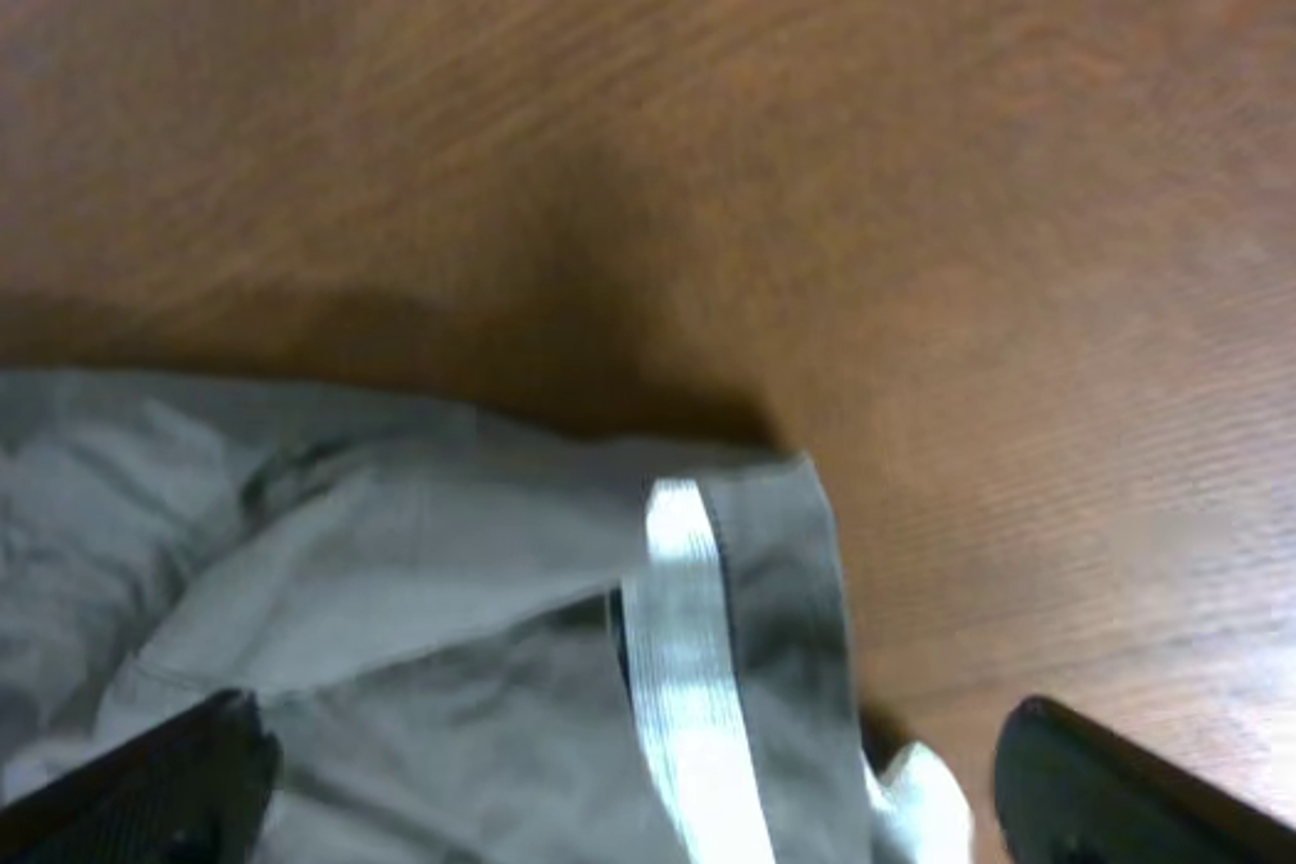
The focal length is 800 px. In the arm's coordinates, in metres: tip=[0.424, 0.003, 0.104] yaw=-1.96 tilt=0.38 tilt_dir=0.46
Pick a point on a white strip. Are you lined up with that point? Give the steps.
White strip: pixel (689, 667)
Going straight down, the gripper lands at: (753, 522)
Gap right in the picture ≈ -0.013 m
Gap up in the picture ≈ -0.038 m
Picture right, in the arm's axes = (cos(yaw), sin(yaw)) = (cos(-1.96), sin(-1.96)) = (-0.379, -0.925)
Picture up, in the arm's axes = (-sin(yaw), cos(yaw)) = (0.925, -0.379)
Move = gap right · picture right + gap up · picture up = -0.013 · (-0.379, -0.925) + (-0.038) · (0.925, -0.379) = (-0.030, 0.026) m
New position = tip + move = (0.424, 0.003) + (-0.030, 0.026) = (0.394, 0.029) m
Distance to move = √((-0.030)² + 0.026²) = 0.040 m
Lined up (within 0.02 m)? 0.040 ≥ 0.02, so no
